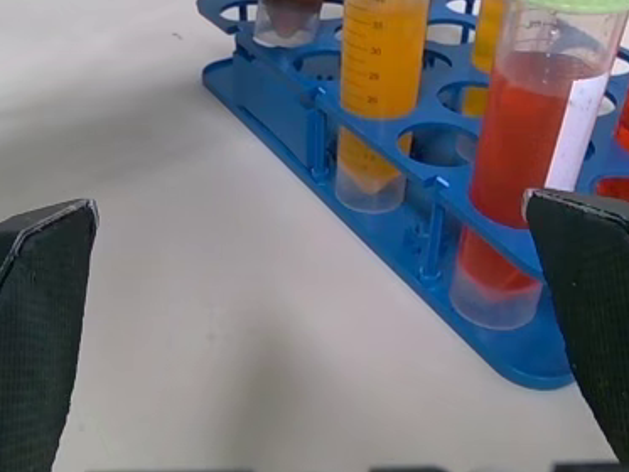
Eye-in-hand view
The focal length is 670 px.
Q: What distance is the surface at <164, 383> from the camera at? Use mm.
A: 195 mm
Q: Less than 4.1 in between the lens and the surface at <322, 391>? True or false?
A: False
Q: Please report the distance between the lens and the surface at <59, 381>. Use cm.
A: 8.3 cm
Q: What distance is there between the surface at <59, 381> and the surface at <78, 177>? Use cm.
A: 21.3 cm
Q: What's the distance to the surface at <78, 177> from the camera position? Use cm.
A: 28.0 cm
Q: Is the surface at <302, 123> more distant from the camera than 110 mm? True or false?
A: True
